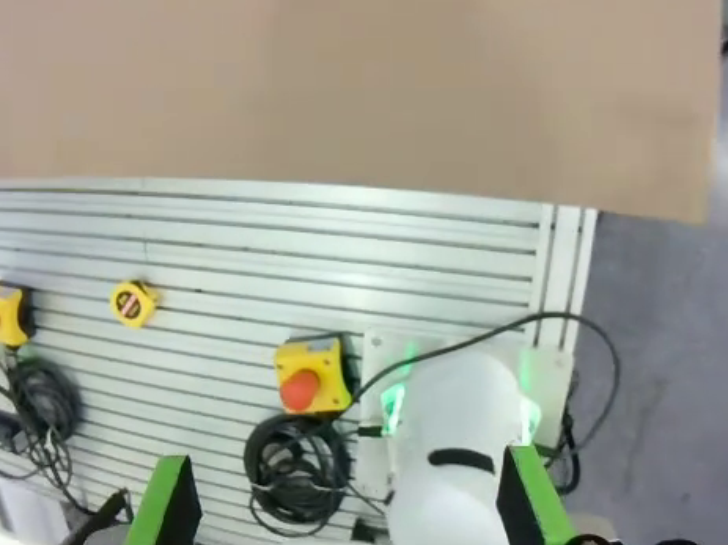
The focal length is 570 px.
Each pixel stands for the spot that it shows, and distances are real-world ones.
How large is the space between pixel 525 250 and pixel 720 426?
3.996 ft

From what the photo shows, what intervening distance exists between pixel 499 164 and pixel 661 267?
41.23 inches

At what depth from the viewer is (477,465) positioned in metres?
0.452

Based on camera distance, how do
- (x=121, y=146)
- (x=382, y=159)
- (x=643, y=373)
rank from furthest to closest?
(x=643, y=373)
(x=121, y=146)
(x=382, y=159)

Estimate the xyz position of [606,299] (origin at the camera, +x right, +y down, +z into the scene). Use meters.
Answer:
(0.605, 0.062, 1.339)

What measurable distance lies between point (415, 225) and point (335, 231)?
91 mm

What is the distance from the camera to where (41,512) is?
1.278m

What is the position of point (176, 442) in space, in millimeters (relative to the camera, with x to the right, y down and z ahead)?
(-272, 247, 777)

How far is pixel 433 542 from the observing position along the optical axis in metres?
0.386

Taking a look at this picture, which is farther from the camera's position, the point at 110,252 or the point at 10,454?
the point at 10,454

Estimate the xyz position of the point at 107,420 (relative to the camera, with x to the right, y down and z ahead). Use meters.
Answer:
(-0.392, 0.225, 0.794)

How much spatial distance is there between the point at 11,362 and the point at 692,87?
0.958 m

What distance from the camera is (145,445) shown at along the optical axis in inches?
31.17

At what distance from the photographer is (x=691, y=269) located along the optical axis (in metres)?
1.272

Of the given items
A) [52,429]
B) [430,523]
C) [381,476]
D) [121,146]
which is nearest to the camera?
[430,523]

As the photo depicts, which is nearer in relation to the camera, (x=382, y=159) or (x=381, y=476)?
(x=382, y=159)

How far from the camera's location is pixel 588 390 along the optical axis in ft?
4.573

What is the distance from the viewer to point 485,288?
62.1 cm

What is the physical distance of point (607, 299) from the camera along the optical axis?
1338 mm

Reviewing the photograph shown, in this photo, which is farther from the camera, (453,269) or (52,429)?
(52,429)

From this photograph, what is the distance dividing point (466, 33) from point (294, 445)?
0.530 meters

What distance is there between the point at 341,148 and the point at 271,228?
8.10 inches

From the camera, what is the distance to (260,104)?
478 millimetres
